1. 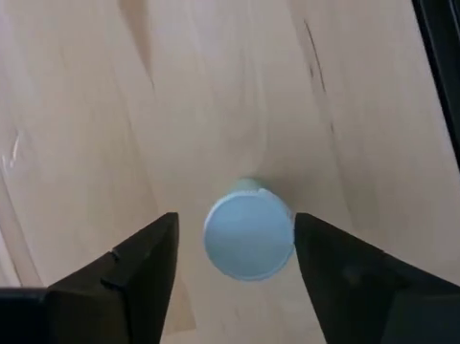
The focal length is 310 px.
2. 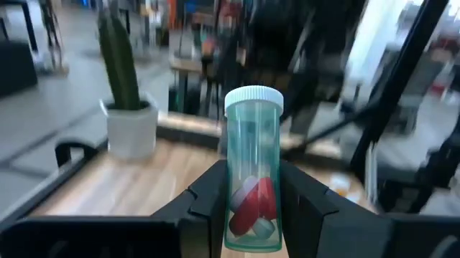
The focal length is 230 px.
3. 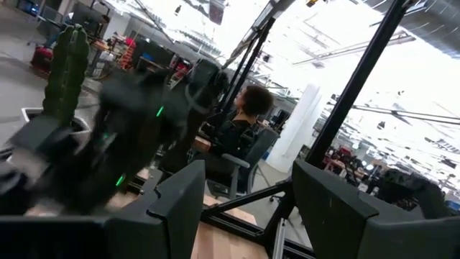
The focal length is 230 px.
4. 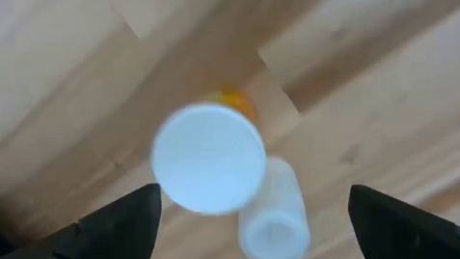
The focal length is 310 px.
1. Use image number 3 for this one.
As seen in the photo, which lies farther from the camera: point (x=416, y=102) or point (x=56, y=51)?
point (x=416, y=102)
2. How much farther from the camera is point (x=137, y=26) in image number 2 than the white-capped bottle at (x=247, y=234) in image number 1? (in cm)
486.5 centimeters
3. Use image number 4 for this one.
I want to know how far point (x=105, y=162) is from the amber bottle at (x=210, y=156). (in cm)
around 11.0 centimeters
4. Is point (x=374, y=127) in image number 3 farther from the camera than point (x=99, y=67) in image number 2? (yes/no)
yes
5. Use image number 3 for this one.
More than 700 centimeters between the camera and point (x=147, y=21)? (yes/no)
no
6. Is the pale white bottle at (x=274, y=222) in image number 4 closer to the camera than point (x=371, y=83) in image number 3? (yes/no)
yes
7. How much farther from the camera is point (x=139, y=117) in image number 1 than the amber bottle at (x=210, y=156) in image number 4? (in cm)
4.3 centimeters
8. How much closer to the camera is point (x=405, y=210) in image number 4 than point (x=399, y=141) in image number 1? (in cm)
6.6 centimeters
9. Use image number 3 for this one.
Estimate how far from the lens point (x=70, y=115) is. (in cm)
around 54.2 centimeters
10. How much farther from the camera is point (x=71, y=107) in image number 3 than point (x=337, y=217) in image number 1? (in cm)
38.6 centimeters
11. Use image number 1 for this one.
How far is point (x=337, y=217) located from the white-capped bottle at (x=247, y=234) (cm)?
around 7.2 centimeters
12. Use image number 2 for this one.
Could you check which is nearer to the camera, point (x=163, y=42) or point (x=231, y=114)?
point (x=231, y=114)
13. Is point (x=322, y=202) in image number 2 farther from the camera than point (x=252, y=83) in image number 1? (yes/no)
no
